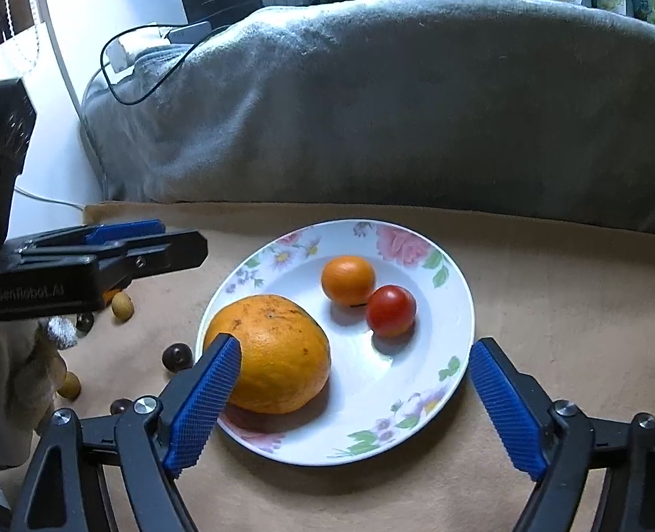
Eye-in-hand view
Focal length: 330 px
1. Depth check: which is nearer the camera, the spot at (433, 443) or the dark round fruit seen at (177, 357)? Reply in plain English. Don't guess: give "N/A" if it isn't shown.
Measured from the camera, the closer of the spot at (433, 443) and the dark round fruit seen at (177, 357) is the spot at (433, 443).
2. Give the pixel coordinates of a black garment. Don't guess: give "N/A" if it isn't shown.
N/A
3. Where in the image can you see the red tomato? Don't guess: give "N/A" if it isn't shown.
(391, 311)
